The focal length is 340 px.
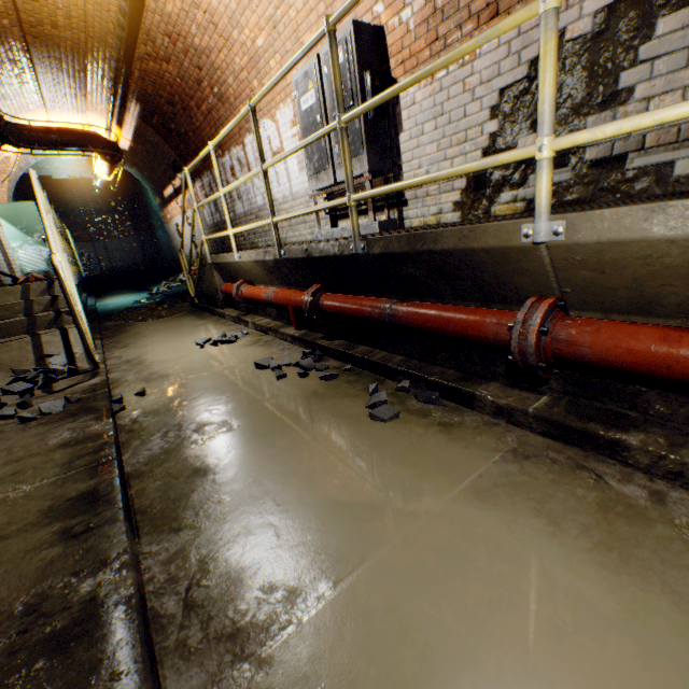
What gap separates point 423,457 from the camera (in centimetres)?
162

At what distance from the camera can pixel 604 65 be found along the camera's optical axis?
215cm

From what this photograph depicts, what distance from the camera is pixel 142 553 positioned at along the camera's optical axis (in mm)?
1312

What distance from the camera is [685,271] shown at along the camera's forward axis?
119 cm

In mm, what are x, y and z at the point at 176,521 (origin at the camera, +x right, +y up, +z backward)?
(-708, -744, -1448)

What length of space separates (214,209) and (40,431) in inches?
306

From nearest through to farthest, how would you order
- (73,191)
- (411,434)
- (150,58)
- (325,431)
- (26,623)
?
1. (26,623)
2. (411,434)
3. (325,431)
4. (150,58)
5. (73,191)

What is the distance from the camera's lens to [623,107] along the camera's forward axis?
212cm

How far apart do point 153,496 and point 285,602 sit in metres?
0.91

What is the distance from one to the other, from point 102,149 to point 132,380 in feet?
25.4

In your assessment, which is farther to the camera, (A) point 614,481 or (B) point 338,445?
(B) point 338,445

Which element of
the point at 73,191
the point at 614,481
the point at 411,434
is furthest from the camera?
the point at 73,191

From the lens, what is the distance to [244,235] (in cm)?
764

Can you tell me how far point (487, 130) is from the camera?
111 inches

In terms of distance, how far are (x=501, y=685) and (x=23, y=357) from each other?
14.5 ft

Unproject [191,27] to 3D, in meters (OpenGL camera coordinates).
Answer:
(-2.29, 4.73, -5.14)

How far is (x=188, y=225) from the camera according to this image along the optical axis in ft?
36.1

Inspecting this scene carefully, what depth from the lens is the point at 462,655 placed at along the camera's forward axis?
2.85 feet

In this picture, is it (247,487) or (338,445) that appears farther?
(338,445)

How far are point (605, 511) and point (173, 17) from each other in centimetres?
752

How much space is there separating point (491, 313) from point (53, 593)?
204 cm

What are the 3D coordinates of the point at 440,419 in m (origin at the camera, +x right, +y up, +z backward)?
(0.53, -0.41, -1.90)

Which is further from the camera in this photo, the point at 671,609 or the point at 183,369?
the point at 183,369
